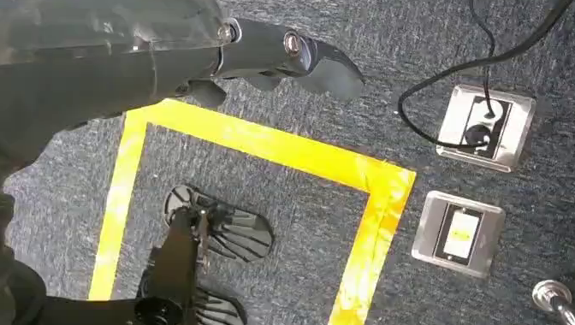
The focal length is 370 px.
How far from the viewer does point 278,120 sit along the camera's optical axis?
2.248 ft

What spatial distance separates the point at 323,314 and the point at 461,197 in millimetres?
323

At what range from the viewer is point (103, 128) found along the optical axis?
0.817m

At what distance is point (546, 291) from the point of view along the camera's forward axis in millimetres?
560

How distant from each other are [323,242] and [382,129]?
0.229m

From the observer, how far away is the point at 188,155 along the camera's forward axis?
0.750 m

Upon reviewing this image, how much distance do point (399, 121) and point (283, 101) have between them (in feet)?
0.679

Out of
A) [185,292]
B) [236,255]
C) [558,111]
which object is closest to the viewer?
[185,292]

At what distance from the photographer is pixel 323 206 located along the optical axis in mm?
671

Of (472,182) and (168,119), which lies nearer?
(472,182)

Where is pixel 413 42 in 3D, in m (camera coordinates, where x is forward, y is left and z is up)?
(0.605, -0.205, 0.196)

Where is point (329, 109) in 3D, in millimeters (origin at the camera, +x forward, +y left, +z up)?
(654, -74, 95)

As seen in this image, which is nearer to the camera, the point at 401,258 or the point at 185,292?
the point at 185,292

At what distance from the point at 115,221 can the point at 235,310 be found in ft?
1.132

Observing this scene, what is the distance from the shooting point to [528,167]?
0.569 metres

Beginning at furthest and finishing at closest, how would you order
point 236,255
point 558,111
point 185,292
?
point 236,255 → point 558,111 → point 185,292

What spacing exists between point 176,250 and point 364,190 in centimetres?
33.1

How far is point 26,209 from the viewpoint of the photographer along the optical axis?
91.4 cm

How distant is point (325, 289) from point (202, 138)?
14.85 inches

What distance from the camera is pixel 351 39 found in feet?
2.085

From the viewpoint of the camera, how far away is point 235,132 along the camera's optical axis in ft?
2.340

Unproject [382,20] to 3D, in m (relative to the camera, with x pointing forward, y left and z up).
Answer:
(0.617, -0.157, 0.237)

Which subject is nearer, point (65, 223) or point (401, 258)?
point (401, 258)
